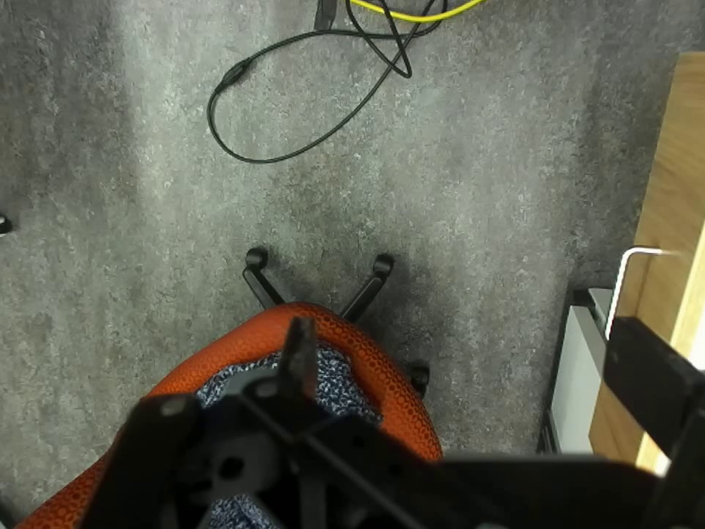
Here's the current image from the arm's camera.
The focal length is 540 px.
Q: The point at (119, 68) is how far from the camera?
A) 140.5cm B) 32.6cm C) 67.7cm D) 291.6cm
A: A)
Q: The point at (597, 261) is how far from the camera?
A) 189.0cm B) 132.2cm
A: B)
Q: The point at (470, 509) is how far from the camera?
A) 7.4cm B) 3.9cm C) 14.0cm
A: A)
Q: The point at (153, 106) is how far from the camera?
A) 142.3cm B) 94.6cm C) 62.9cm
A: A)
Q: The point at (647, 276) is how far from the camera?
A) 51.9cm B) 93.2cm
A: A)
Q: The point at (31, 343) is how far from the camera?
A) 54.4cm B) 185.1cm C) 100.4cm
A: B)
